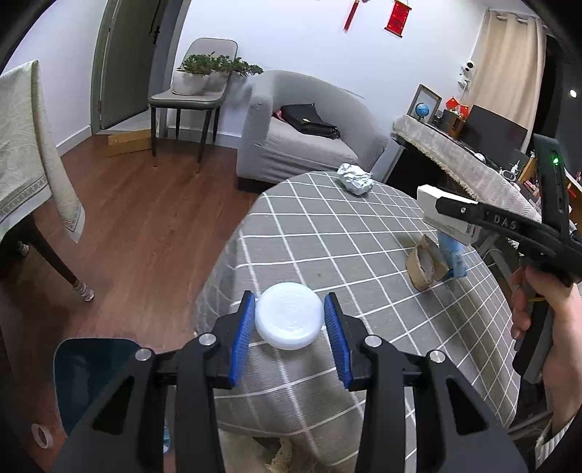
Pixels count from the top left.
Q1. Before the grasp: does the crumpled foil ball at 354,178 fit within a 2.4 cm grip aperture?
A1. No

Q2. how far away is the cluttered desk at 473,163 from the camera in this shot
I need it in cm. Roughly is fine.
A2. About 78 cm

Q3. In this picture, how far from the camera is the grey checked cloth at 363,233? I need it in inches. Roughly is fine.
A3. About 10 in

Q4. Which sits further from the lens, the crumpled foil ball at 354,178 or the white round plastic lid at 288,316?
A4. The crumpled foil ball

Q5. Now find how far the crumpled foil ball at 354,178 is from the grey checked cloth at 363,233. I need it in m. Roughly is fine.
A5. About 0.10 m

